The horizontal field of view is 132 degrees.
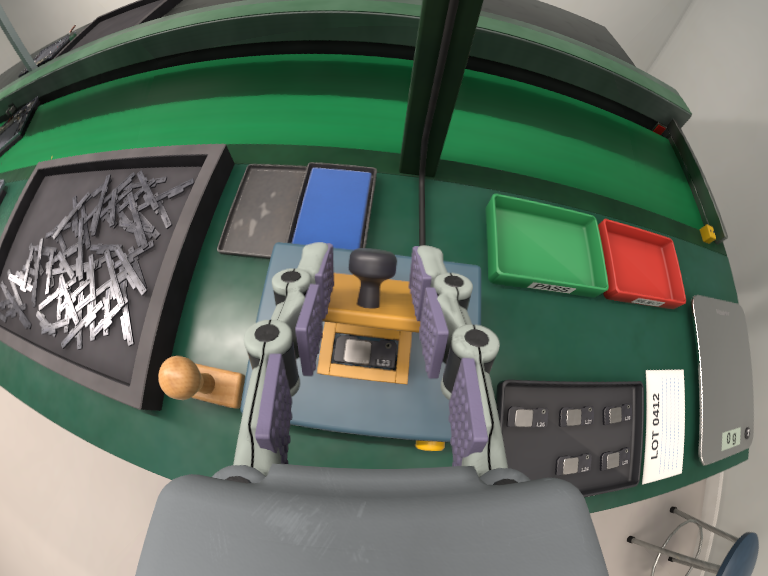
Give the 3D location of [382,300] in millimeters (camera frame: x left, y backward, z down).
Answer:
(1, -169, 6)

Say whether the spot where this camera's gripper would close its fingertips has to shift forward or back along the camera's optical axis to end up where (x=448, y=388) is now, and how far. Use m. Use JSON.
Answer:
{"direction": "back", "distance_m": 0.036}

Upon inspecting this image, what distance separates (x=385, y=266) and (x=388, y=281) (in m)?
0.075

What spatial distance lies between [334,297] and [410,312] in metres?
0.039

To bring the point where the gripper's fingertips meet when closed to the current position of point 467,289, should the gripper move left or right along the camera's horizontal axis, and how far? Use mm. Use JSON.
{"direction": "right", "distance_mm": 36}

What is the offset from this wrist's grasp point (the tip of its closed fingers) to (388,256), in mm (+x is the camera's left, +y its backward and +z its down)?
(-7, -6, -13)

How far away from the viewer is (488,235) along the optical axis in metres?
0.316

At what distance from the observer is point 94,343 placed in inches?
9.67

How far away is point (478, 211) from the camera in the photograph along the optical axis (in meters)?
0.334

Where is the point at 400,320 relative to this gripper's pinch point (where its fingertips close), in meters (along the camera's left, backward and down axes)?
(-0.012, -0.006, 0.015)

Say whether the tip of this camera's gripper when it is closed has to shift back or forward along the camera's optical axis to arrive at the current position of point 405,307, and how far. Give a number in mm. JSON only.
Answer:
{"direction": "forward", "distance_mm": 21}

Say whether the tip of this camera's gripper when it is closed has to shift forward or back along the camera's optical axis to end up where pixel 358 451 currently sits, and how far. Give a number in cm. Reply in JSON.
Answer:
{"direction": "forward", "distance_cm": 10.8}

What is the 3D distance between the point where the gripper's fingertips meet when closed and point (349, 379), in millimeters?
95

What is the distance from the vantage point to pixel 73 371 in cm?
21.4

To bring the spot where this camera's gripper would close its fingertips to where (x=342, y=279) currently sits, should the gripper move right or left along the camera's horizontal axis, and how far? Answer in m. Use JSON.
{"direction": "left", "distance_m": 0.021}

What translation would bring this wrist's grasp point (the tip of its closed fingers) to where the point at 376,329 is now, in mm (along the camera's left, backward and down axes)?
(0, -81, 28)

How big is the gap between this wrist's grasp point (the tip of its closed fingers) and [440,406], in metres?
0.112

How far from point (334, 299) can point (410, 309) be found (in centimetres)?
3.7

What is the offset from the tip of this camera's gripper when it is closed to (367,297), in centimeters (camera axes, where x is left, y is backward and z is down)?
(0.2, -1.2, 0.5)

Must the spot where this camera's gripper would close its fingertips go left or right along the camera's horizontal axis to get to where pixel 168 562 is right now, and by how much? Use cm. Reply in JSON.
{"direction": "left", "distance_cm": 2.6}
